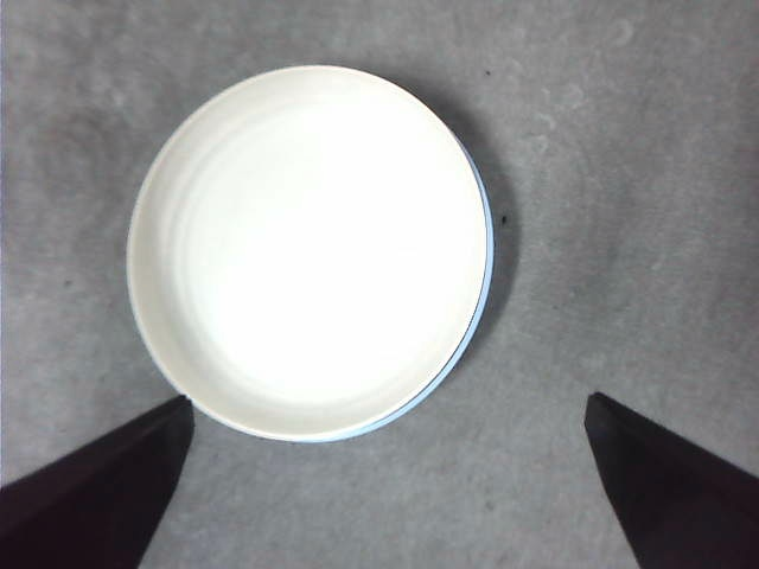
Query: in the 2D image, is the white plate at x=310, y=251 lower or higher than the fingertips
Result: Higher
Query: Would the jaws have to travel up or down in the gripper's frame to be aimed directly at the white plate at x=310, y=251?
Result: Down
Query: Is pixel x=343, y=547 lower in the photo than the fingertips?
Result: Yes
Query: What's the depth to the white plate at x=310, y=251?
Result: Approximately 31.8 cm
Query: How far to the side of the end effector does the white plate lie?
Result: Left by 4.8 cm
